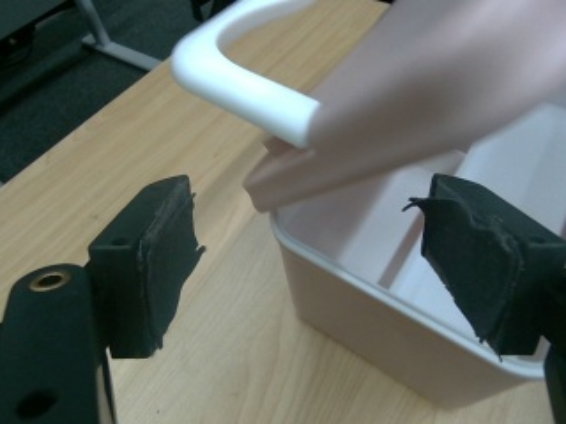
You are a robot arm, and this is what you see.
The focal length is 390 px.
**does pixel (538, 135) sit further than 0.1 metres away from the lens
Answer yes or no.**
Yes

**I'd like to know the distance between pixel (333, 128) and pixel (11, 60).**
2.185 metres

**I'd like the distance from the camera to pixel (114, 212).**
0.387 metres

